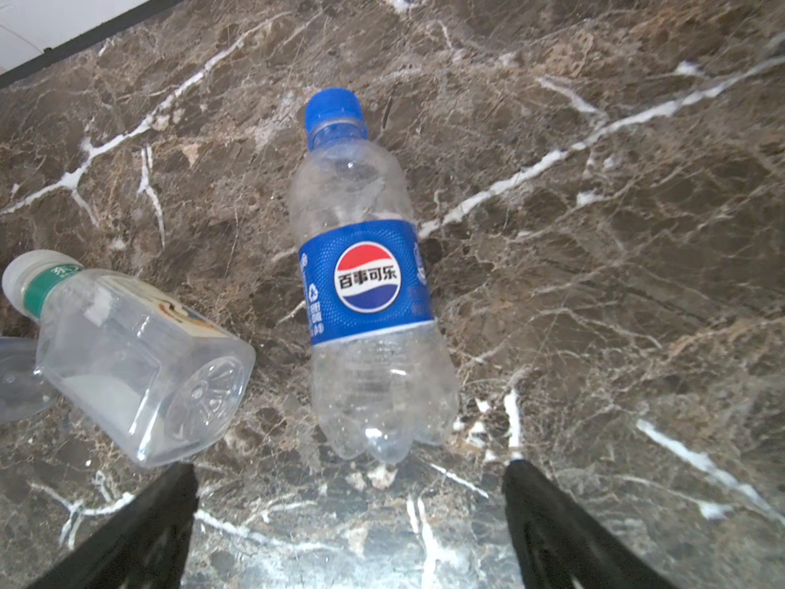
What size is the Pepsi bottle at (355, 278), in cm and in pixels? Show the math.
Physical size ≈ 15.7 cm
Endpoints: (309, 102), (402, 459)
Size in pixels = √((402 - 309)² + (459 - 102)²) = 369 px
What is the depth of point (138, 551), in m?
0.07
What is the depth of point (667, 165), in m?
0.16
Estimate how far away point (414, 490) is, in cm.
17.3
